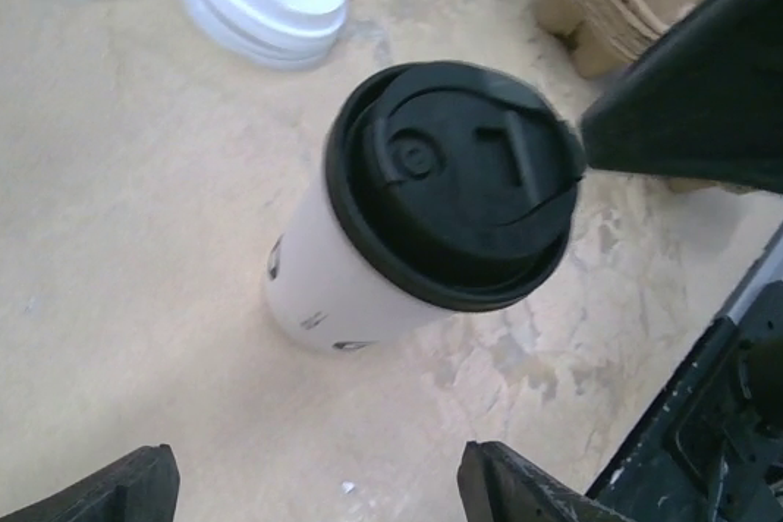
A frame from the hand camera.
Give me the width of the black sip lid @ [456, 154], please. Tell me briefly. Answer: Just about 8.1 centimetres.
Need depth of the black sip lid @ [456, 154] from the camera. Tell me briefly. Answer: About 19.4 centimetres.
